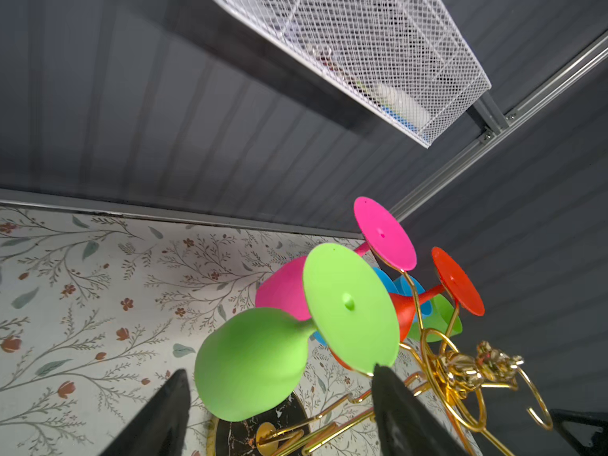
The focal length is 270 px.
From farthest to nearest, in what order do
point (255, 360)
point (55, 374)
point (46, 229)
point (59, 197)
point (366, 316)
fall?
point (59, 197)
point (46, 229)
point (55, 374)
point (255, 360)
point (366, 316)

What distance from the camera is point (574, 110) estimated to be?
2.133ft

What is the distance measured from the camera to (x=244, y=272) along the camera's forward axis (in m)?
0.518

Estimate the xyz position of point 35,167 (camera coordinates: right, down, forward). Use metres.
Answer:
(-0.388, -0.081, 0.350)

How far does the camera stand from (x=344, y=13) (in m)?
0.269

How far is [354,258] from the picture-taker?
0.188 m

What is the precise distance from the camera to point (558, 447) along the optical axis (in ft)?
2.028

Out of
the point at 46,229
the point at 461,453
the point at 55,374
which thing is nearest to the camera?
the point at 461,453

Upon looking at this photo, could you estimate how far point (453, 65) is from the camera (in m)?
0.345

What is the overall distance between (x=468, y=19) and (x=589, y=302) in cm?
58.5

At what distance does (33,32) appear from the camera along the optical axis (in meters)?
0.250

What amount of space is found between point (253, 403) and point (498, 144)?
836mm

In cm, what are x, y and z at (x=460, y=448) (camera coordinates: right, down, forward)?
(3.6, 4.7, 6.4)

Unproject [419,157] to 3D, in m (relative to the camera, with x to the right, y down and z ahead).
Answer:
(0.294, -0.170, 0.720)

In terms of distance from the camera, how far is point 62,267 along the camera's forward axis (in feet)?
1.078

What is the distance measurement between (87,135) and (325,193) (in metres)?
0.493

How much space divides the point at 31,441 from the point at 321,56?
46.8 cm

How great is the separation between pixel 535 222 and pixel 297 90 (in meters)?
0.639

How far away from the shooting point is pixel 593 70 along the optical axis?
63.5cm

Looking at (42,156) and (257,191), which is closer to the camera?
(42,156)

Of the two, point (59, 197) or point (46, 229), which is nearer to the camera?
point (46, 229)

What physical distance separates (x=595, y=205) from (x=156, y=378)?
0.878 m

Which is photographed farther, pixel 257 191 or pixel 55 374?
pixel 257 191
